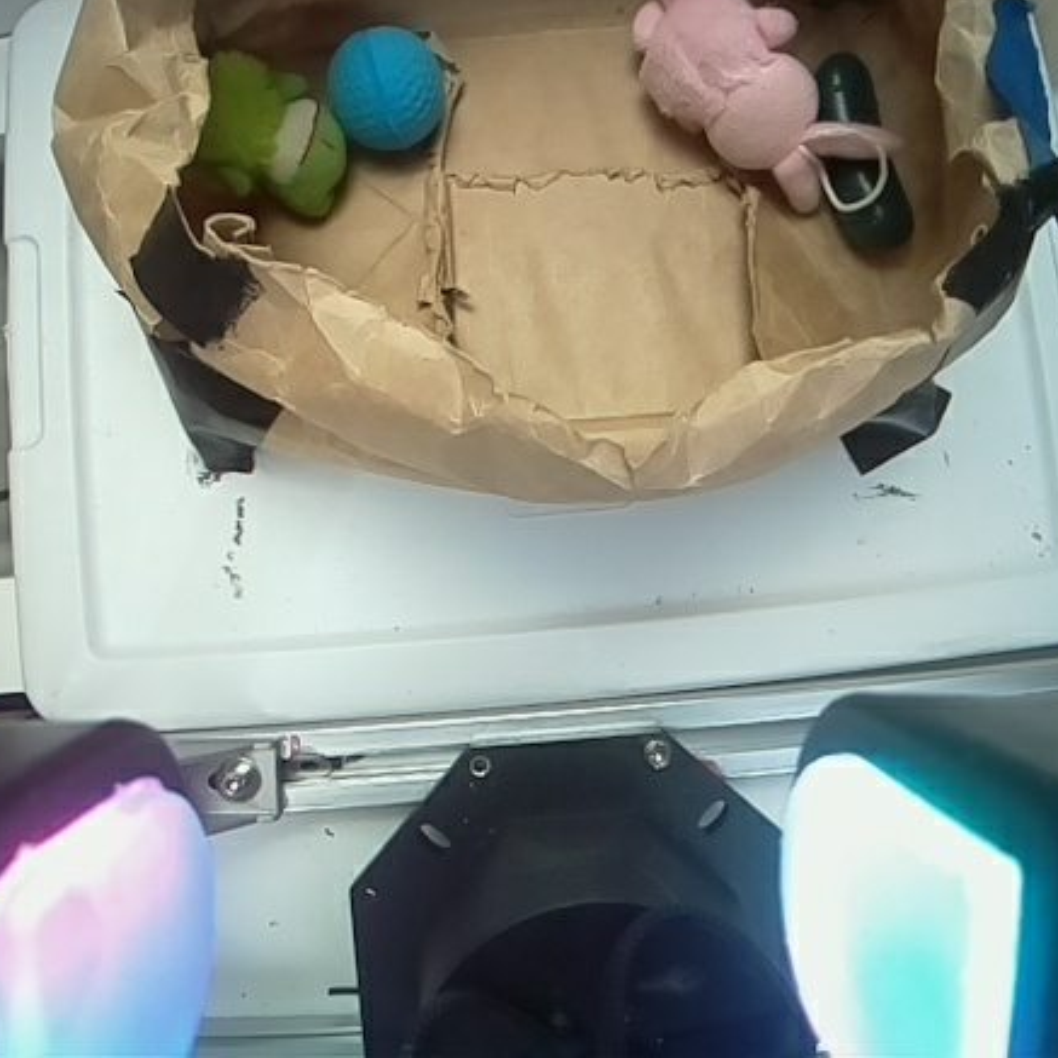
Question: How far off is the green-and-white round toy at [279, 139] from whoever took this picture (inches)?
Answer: 10.7 inches

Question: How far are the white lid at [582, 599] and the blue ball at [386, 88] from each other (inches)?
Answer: 7.4 inches

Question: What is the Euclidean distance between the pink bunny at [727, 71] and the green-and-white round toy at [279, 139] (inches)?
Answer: 6.0 inches

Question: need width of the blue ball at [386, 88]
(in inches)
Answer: 1.6 inches

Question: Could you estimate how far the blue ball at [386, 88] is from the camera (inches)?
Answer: 10.3 inches

